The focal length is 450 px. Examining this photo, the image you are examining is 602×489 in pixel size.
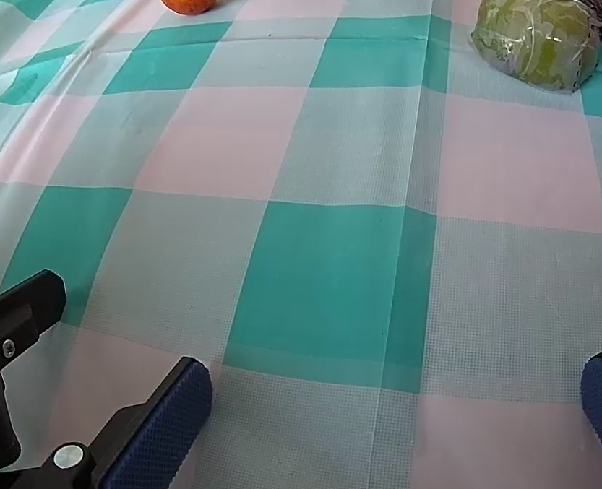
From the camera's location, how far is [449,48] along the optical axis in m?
0.175

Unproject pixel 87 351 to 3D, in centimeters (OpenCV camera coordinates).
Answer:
(-7.3, 3.5, 13.4)

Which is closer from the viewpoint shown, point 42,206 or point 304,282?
point 304,282

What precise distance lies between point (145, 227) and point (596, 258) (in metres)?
0.152

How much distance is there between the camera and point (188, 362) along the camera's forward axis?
11.0 cm

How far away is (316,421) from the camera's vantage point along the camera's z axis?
11.0 centimetres

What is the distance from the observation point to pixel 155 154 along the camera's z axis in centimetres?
17.4

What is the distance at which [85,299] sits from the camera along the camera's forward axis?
145mm

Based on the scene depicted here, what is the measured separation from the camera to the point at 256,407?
115 mm

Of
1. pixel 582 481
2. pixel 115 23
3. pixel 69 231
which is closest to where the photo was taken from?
pixel 582 481

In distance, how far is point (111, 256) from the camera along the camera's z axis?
15.2 cm

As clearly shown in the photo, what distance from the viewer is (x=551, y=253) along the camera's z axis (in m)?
0.120

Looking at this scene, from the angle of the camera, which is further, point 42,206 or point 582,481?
point 42,206

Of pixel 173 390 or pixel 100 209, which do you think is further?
pixel 100 209

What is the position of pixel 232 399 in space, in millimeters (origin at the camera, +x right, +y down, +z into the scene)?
(-20, 42, 118)

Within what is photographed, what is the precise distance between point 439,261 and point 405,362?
32 mm

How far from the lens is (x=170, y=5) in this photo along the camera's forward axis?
21.9 cm

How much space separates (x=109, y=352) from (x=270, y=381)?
56mm

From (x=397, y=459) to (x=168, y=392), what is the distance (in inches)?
2.28

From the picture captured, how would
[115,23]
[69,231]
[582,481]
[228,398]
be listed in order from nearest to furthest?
[582,481] < [228,398] < [69,231] < [115,23]

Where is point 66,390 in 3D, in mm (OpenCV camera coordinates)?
(-80, 47, 129)

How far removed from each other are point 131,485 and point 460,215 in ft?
0.384
